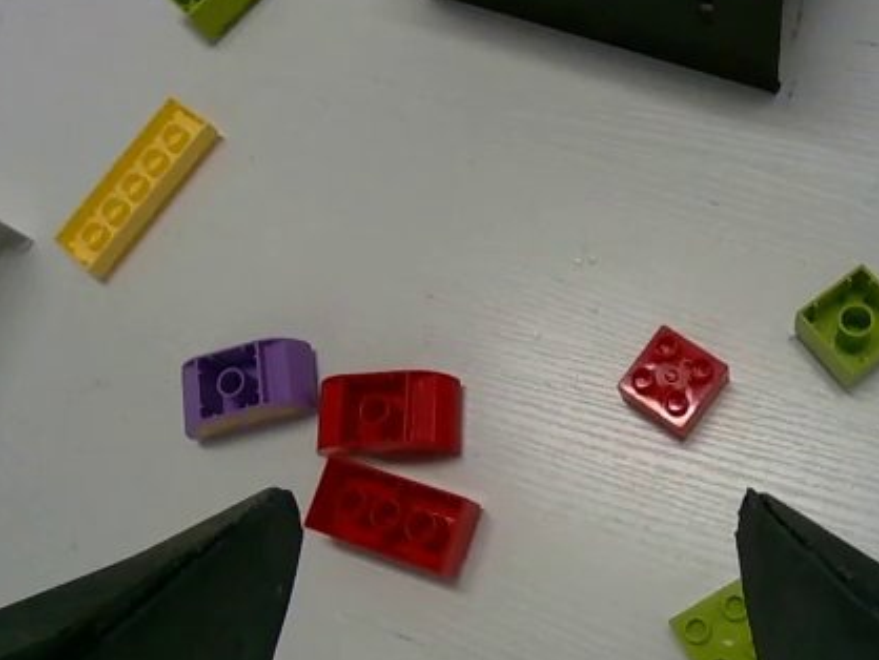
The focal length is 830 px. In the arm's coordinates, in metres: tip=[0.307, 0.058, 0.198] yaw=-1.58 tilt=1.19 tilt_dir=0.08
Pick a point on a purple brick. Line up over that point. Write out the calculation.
Purple brick: pixel (249, 385)
Going straight down, the gripper lands at: (636, 595)
Error right in the picture ≈ -0.167 m
Error up in the picture ≈ 0.090 m
Picture right, in the arm's axes = (cos(yaw), sin(yaw)) = (cos(-1.58), sin(-1.58)) = (-0.009, -1.000)
Picture up, in the arm's axes = (-sin(yaw), cos(yaw)) = (1.000, -0.009)
Move = error right * picture right + error up * picture up = -0.167 * (-0.009, -1.000) + 0.090 * (1.000, -0.009) = (0.092, 0.166) m
Goal = tip + move = (0.307, 0.058) + (0.092, 0.166) = (0.399, 0.224) m
Distance to move = sqrt(0.092^2 + 0.166^2) = 0.190 m
Lined up before moving (within 0.02 m)? 0.190 >= 0.02, so no
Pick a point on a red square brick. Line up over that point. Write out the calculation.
Red square brick: pixel (673, 381)
Going straight down, the gripper lands at: (636, 595)
Error right in the picture ≈ 0.019 m
Error up in the picture ≈ 0.079 m
Picture right, in the arm's axes = (cos(yaw), sin(yaw)) = (cos(-1.58), sin(-1.58)) = (-0.009, -1.000)
Picture up, in the arm's axes = (-sin(yaw), cos(yaw)) = (1.000, -0.009)
Move = error right * picture right + error up * picture up = 0.019 * (-0.009, -1.000) + 0.079 * (1.000, -0.009) = (0.079, -0.020) m
Goal = tip + move = (0.307, 0.058) + (0.079, -0.020) = (0.386, 0.038) m
Distance to move = sqrt(0.079^2 + (-0.020)^2) = 0.081 m
Lined up before moving (within 0.02 m)? 0.081 >= 0.02, so no
